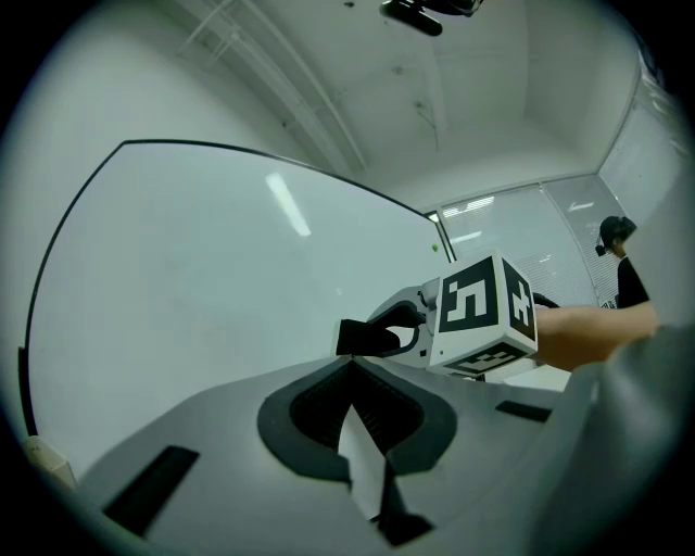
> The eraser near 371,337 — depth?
220 millimetres.
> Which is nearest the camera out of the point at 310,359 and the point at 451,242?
The point at 310,359.
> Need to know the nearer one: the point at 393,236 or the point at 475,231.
The point at 393,236.
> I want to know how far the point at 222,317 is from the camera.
195 millimetres.
